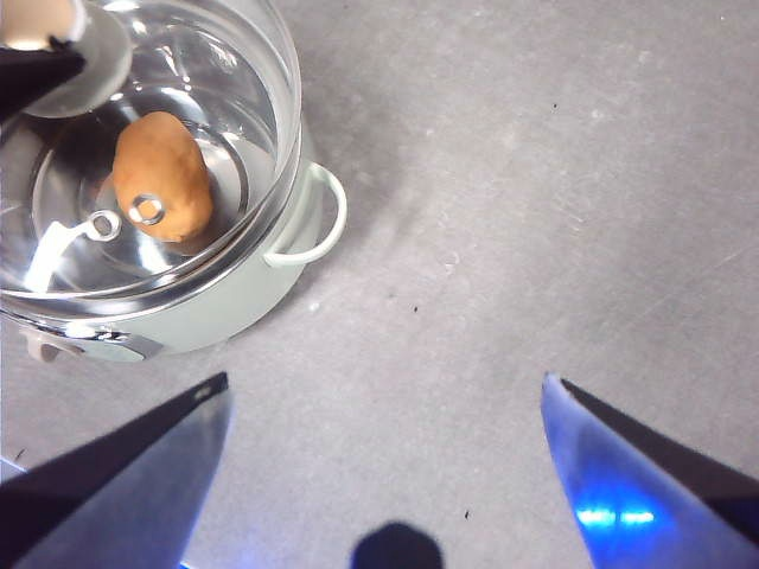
1. Figure out the length of the potato at column 161, row 177. In millimetres, please. Reply in plain English.
Around 89 mm long.
2. What's the camera depth reading for the potato at column 161, row 177 in millimetres? Reply in plain English.
The camera is 360 mm from the potato at column 161, row 177.
